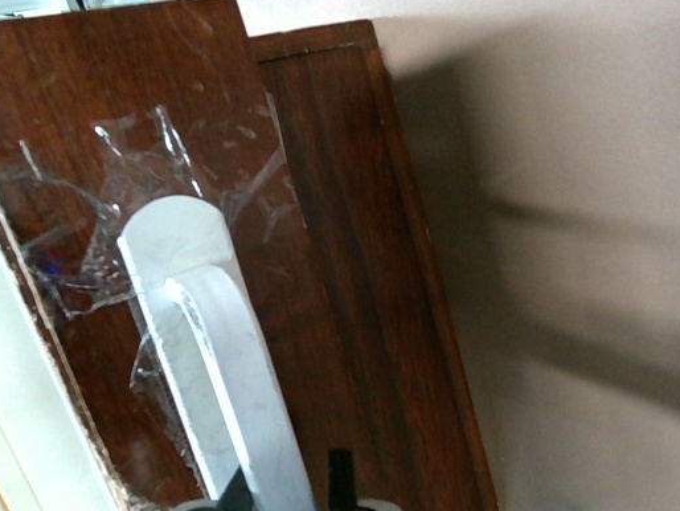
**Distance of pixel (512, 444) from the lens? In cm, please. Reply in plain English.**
Pixel (512, 444) appears at a camera distance of 31.8 cm.

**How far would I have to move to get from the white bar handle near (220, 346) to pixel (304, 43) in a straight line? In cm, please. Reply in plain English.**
A straight line from the white bar handle near (220, 346) to pixel (304, 43) would be 20.1 cm long.

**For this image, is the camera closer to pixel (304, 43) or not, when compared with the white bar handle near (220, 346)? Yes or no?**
no

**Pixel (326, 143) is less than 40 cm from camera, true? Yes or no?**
yes

